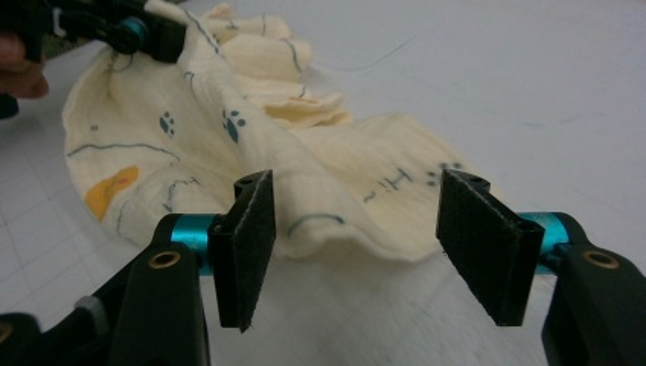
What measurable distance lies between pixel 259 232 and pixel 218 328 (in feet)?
0.239

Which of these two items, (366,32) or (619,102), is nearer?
(619,102)

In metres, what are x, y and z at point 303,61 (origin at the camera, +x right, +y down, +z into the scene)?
(-0.013, -0.084, 0.232)

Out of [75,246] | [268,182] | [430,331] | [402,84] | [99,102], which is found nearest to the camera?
[268,182]

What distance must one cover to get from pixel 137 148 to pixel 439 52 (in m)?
0.224

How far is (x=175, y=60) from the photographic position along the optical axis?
7.60 inches

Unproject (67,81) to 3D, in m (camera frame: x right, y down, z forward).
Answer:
(-0.221, -0.088, 0.285)

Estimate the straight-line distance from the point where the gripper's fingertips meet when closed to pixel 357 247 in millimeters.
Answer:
51

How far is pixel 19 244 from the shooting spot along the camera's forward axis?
0.177 meters

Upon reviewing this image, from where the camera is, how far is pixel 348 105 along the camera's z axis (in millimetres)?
227

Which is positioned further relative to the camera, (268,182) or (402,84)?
(402,84)

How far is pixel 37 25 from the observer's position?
0.538 ft

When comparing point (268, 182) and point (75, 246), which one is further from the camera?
point (75, 246)

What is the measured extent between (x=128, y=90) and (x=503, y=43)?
0.270 metres

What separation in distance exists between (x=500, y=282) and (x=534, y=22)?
0.291 meters

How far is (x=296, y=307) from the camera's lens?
142 millimetres

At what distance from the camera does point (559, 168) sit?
176 mm

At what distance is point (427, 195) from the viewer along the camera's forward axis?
153 mm

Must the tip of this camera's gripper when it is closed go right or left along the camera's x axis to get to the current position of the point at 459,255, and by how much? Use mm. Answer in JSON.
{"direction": "right", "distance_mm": 27}

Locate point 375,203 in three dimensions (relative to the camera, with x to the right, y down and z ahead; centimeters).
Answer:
(2.5, 1.0, 15.9)

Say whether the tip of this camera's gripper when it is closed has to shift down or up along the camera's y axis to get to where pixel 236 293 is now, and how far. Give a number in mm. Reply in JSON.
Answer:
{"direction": "down", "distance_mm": 17}

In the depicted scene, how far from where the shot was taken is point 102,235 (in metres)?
0.176

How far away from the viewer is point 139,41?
0.181 m

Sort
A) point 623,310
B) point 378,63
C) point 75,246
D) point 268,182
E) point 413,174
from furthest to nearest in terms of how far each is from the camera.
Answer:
point 378,63, point 75,246, point 413,174, point 268,182, point 623,310

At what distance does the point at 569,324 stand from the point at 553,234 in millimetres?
20

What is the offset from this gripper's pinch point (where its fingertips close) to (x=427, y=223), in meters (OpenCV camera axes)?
(0.038, 0.012, 0.036)

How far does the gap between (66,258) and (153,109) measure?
9.0 cm
